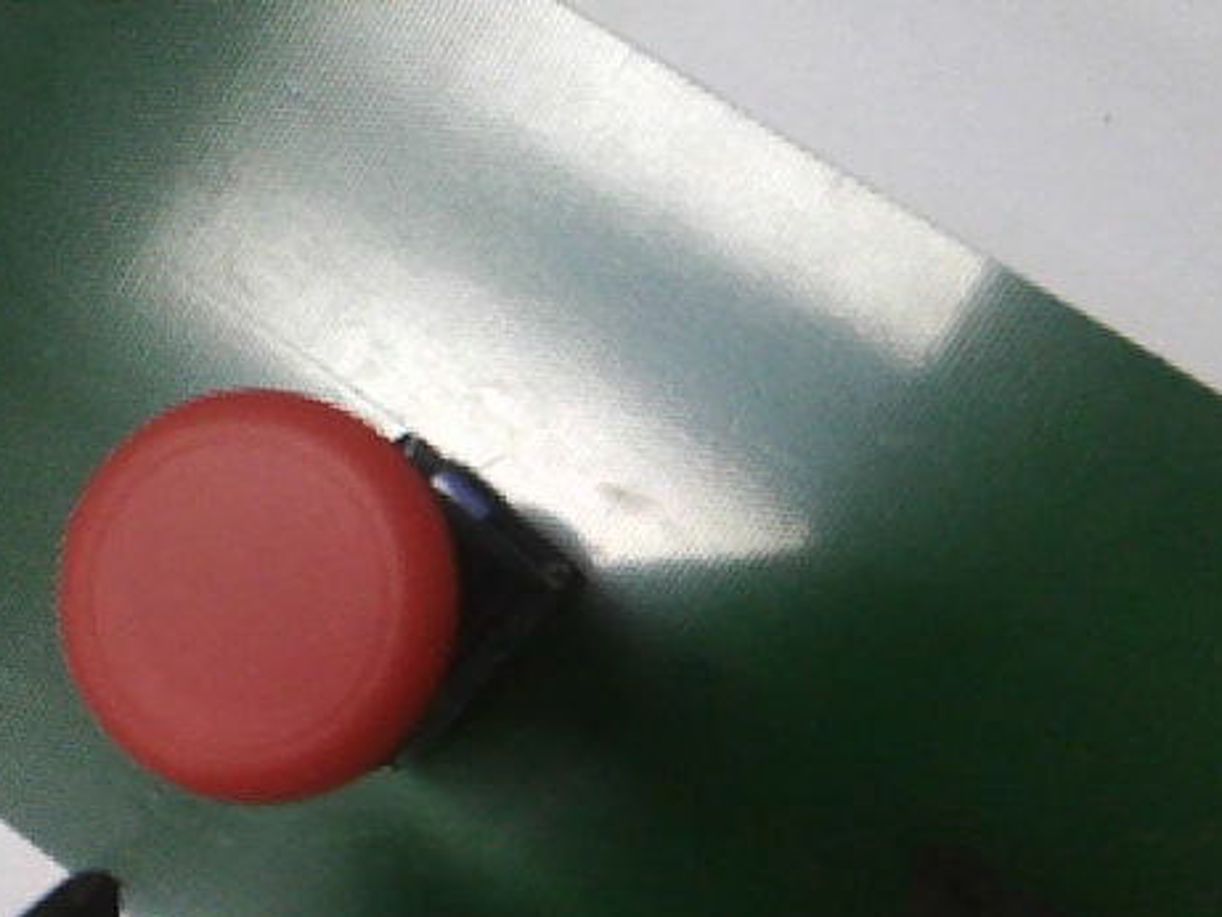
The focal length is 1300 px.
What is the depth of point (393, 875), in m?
0.19
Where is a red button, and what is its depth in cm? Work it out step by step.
Position in the image: (258, 571)
Edge pixels: (238, 392), (278, 798)
Apparent size = sqrt((278 - 238)^2 + (798 - 392)^2) = 408 px
Physical size: about 3.2 cm
Depth = focal length * physical size / apparent size = 1300 * 3.2 / 408 = 10.2 cm
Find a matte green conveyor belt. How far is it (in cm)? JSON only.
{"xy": [952, 576], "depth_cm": 17.8}
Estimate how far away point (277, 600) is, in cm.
9.9
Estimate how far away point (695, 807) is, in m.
0.18
